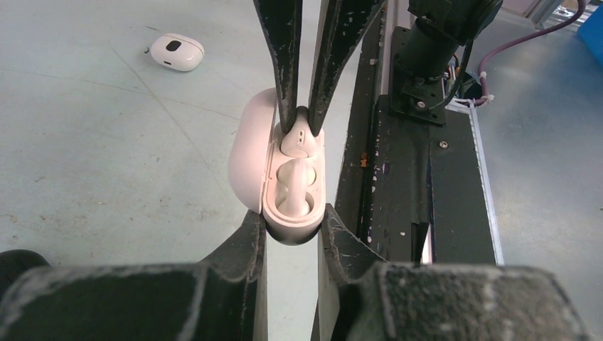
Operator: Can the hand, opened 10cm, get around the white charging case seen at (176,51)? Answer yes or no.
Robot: yes
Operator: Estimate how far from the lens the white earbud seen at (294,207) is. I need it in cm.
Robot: 11.2cm
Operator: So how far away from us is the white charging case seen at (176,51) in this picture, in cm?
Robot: 33.3cm
